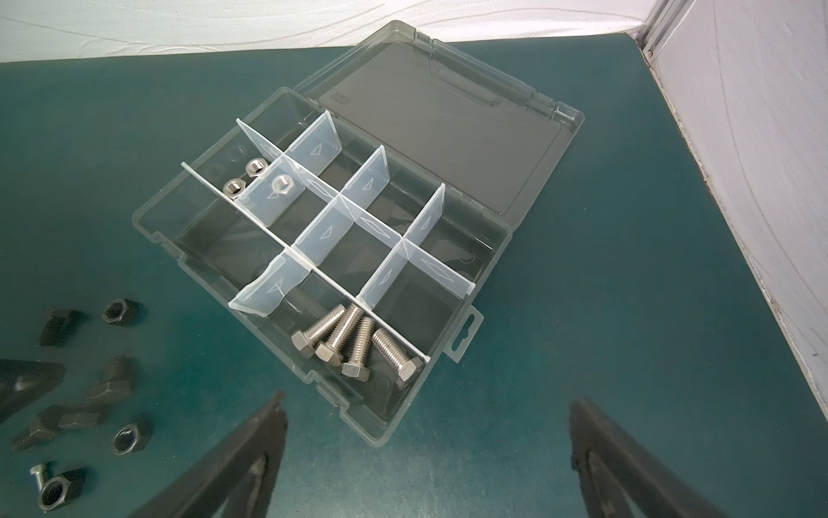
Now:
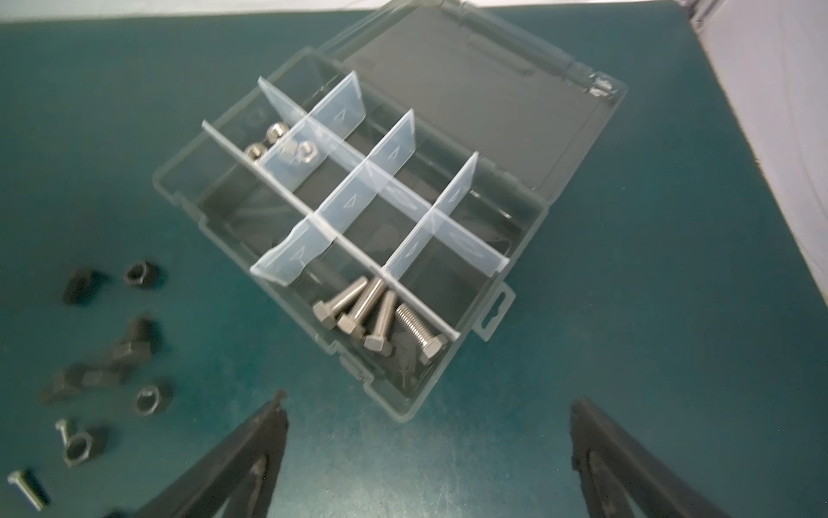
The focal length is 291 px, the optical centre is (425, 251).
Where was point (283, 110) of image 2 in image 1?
[262, 147]
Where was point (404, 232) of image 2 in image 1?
[379, 259]
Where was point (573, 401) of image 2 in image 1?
[544, 416]
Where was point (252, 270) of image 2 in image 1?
[231, 304]
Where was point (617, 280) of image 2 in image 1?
[581, 296]
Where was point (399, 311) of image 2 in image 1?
[375, 336]
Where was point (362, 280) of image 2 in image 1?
[340, 308]
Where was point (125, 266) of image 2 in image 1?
[104, 305]
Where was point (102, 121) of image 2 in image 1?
[82, 160]
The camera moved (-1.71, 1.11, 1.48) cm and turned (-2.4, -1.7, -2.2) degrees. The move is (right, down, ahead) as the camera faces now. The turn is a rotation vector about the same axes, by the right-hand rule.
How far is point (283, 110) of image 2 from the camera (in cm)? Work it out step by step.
Match in image 1: (262, 147)
Lens distortion: small, but non-square pixels can throw off triangulation
Estimated depth ≈ 30.3 cm
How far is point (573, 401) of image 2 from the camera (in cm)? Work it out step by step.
Match in image 1: (544, 416)
Lens distortion: small, but non-square pixels can throw off triangulation
Estimated depth ≈ 24.3 cm
